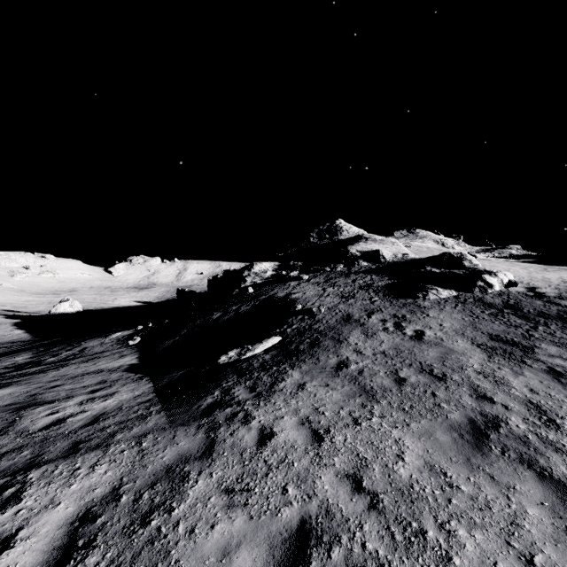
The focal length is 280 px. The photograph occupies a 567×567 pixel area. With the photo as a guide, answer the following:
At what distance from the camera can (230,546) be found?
363 cm

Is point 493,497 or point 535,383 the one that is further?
point 535,383

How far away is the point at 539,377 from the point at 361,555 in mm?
7069

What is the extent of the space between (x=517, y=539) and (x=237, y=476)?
3903 millimetres

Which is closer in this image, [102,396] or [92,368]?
[102,396]

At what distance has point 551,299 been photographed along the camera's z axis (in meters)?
14.5

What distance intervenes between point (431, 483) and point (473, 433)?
5.70ft

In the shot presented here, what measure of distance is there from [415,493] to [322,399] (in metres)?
3.19

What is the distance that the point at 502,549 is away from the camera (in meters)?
3.39

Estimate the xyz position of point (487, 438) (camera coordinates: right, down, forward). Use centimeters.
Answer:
(384, 291, 533)

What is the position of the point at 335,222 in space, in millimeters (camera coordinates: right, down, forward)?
(9409, -11018, 51469)

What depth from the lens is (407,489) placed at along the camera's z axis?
14.2ft

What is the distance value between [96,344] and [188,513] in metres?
18.5

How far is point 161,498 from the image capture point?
4.49 metres

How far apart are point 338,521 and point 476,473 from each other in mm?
2449

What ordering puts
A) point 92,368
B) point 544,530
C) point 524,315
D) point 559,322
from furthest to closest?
point 92,368, point 524,315, point 559,322, point 544,530

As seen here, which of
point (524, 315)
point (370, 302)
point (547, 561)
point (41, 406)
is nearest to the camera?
point (547, 561)

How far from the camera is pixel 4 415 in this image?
25.7 feet

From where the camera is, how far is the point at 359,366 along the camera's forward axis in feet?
29.9

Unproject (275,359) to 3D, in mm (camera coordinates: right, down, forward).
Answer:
(-283, 2845, 10648)

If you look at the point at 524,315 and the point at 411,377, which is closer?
the point at 411,377

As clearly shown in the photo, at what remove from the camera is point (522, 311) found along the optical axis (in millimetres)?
13227

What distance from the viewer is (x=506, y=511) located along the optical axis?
3877 millimetres
